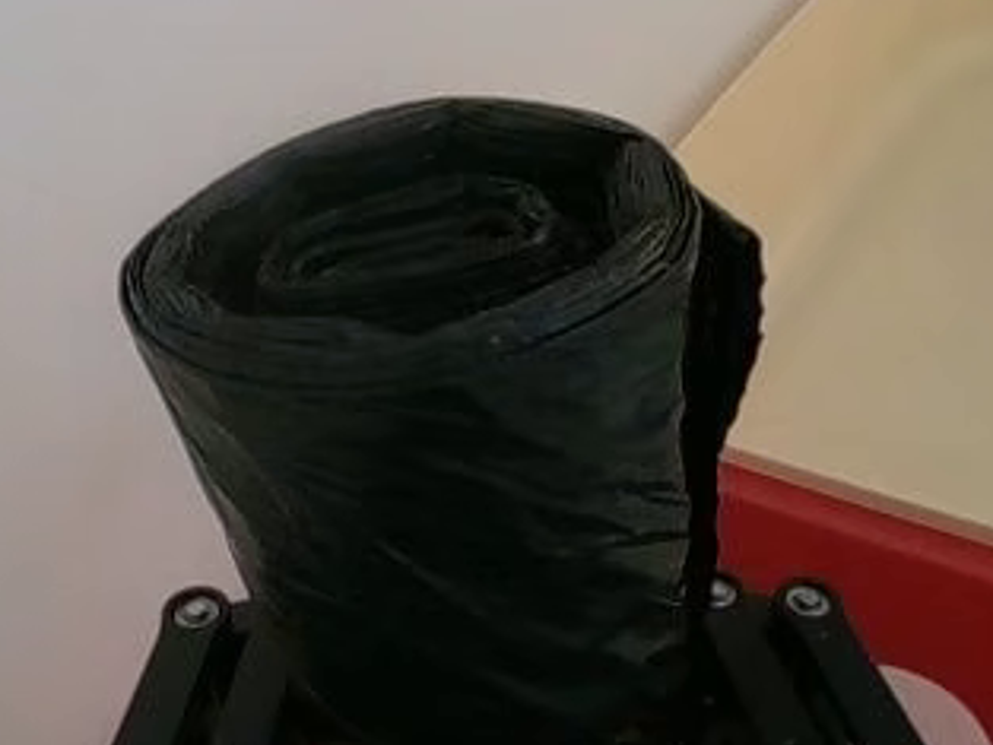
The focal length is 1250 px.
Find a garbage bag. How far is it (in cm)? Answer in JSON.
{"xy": [531, 439], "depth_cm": 9.7}
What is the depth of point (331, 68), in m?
0.323
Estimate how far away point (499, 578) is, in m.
0.106
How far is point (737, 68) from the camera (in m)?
0.483
